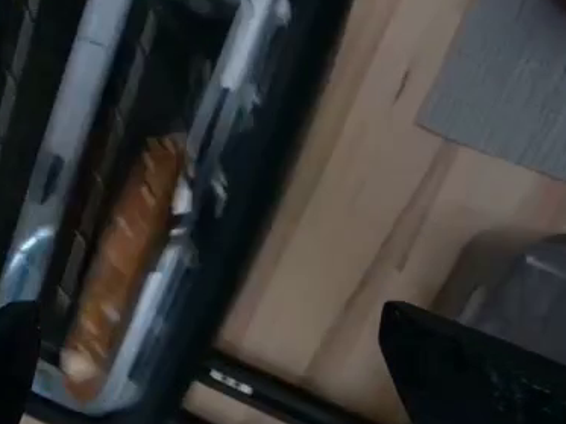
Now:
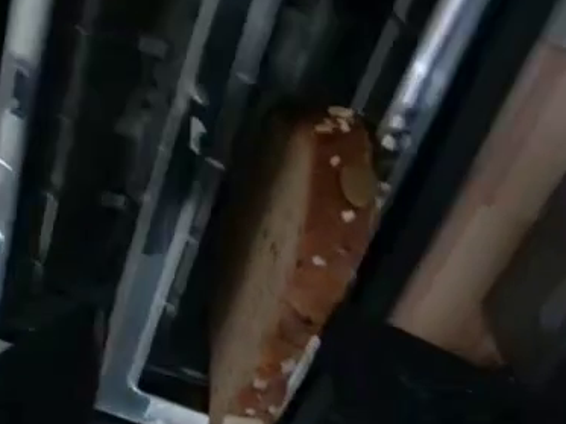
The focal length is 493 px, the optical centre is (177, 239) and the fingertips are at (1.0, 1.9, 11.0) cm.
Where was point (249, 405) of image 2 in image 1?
[79, 339]
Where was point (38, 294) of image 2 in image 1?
out of view
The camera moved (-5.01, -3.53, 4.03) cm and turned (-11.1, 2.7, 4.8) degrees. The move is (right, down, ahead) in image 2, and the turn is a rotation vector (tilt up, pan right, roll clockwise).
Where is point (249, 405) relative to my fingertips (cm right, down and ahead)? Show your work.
In image 1: (79, 339)
Lens distortion: small
With the camera's turn undone = (79, 339) rotated by (11.1, -2.7, -4.8) degrees = (62, 251)
Parallax in x = 62 - 249 = -187 px
Pixels from centre = 62 - 177 = -115 px
Depth = (focal length * move right - pixels from centre * move ahead) / parallax = (493 * (-5.01) - (-115) * 4.03) / (-187) = (-2469.93 - (-463.45)) / (-187) = -2006.48 / (-187) = 10.7 cm
Right of the camera = (x - centre x) * depth / focal length = (249 - 177) * 10.7 / 493 = 1.6 cm
Down from the camera = (y - centre y) * depth / focal length = (405 - 239) * 10.7 / 493 = 3.6 cm
Offset = (right, down, depth) - fingertips = (1.6, 3.6, 10.7) - (1.0, 1.9, 11.0) = (0.6, 1.7, -0.3) cm
Would the fingertips close on that exact spot? maybe
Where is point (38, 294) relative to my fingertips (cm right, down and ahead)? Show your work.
In image 1: out of view, so can't triangulate
Depth ≈ 15.5 cm
Right of the camera = (x - centre x) * depth / focal length = (38 - 177) * 15.5 / 493 = -4.4 cm
Down from the camera = (y - centre y) * depth / focal length = (294 - 239) * 15.5 / 493 = 1.7 cm
Offset = (right, down, depth) - fingertips = (-4.4, 1.7, 15.5) - (1.0, 1.9, 11.0) = (-5.4, -0.2, 4.5) cm
Would the fingertips close on that exact spot? no
